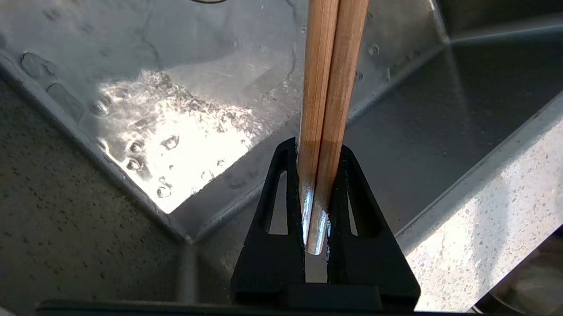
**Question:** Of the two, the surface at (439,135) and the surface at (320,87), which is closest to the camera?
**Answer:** the surface at (320,87)

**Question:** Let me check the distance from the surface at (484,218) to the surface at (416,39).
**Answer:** 29.3 centimetres

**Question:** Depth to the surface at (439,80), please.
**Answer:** 34.9 centimetres

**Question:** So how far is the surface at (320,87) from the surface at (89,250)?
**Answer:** 23.9 centimetres

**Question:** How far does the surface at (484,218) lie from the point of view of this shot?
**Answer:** 21.3 centimetres

